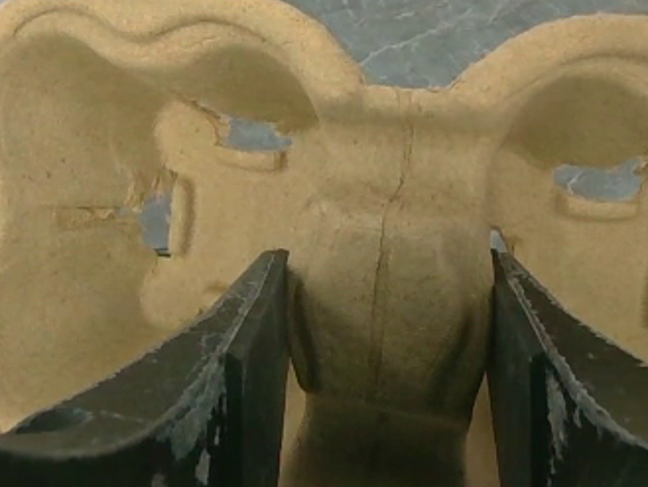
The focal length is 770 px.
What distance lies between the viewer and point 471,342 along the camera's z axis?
5.23 inches

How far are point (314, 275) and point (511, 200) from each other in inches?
1.98

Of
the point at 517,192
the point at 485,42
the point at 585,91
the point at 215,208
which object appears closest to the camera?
the point at 585,91

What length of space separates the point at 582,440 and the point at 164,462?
0.035 m

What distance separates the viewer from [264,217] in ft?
0.592

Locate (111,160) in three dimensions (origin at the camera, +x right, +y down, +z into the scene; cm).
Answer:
(-4.9, -2.0, 18.3)

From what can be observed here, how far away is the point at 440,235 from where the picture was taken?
129mm

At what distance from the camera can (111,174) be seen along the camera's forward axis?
0.602 feet

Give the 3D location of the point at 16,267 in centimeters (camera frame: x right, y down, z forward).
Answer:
(-6.5, 0.5, 17.2)

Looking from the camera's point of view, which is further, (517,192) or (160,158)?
(160,158)

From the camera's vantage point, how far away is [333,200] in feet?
0.443

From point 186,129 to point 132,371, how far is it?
3.91 inches

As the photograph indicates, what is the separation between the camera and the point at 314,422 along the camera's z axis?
143 millimetres

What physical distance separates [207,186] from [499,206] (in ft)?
0.226

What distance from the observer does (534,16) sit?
58.7cm

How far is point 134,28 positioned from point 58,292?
0.223ft

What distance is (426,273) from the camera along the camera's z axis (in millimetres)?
130

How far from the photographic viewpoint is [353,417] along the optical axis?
0.141m

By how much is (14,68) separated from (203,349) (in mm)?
92

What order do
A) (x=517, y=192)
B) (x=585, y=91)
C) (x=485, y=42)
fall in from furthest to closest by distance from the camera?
(x=485, y=42) → (x=517, y=192) → (x=585, y=91)

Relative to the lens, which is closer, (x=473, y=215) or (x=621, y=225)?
(x=473, y=215)

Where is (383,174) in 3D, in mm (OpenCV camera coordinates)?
(10, -12, 133)
